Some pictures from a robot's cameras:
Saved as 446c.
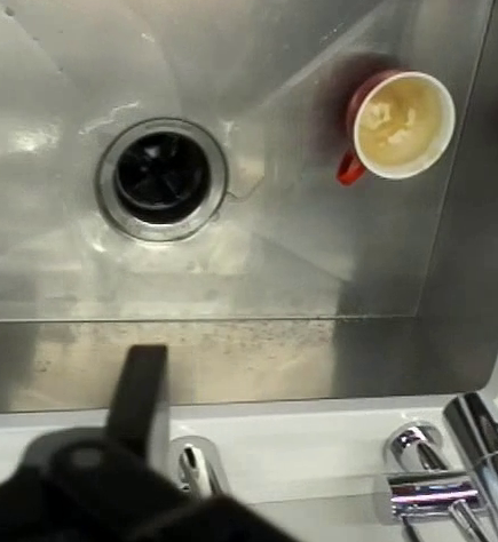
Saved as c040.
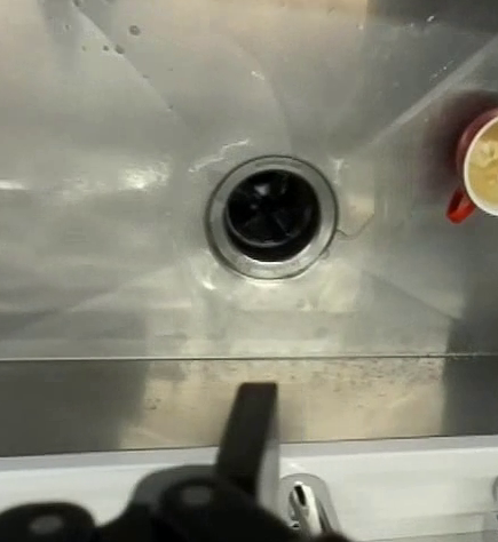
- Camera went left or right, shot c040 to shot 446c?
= right
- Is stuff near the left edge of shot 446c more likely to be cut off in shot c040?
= no
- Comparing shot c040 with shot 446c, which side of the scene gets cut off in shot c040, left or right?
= right
